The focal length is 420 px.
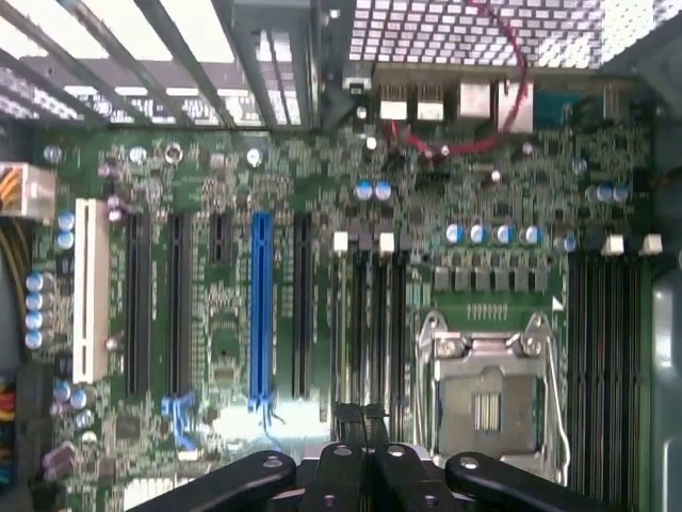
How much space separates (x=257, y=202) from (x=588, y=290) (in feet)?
0.59

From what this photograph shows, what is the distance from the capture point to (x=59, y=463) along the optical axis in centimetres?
20.2

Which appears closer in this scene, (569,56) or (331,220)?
(569,56)

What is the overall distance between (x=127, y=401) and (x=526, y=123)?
0.772 feet

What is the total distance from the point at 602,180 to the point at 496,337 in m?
0.10

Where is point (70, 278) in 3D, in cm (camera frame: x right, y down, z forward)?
(-13.4, 0.9, 20.6)

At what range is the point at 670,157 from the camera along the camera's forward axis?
211 millimetres

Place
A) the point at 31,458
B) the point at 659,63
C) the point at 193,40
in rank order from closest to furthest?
1. the point at 193,40
2. the point at 659,63
3. the point at 31,458

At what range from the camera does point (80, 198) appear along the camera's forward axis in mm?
209

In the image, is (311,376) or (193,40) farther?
(311,376)

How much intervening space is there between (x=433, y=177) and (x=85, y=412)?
0.690 ft

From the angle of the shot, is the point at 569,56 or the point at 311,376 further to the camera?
the point at 311,376

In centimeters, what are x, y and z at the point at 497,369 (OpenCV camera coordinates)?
(8.1, 5.6, 21.5)

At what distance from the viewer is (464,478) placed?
0.09 metres

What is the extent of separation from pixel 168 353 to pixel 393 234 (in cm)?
12.8

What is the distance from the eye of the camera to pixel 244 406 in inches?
8.35

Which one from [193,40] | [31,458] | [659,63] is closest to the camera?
[193,40]

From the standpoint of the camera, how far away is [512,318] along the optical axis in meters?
0.22

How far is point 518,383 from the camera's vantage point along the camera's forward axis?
216 mm

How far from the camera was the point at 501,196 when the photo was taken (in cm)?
22.0

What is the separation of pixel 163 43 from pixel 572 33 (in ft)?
0.48

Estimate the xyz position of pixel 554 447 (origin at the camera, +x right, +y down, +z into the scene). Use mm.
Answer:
(112, 97, 216)

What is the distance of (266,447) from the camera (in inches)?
8.35
